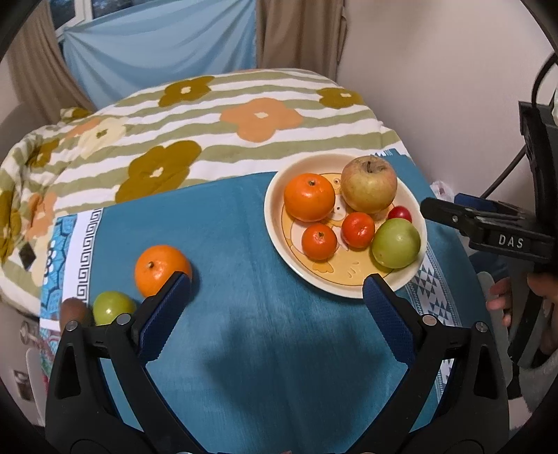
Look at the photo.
greater camera distance (the spot at (x=348, y=319), the spot at (x=456, y=144))	the spot at (x=456, y=144)
greater camera distance (the spot at (x=361, y=134), the spot at (x=114, y=213))	the spot at (x=361, y=134)
greater camera distance (the spot at (x=208, y=191), the spot at (x=305, y=195))	the spot at (x=208, y=191)
distance camera to the spot at (x=359, y=66)	36.6 inches
measured distance the spot at (x=208, y=191) to the spot at (x=359, y=66)	45.7 inches
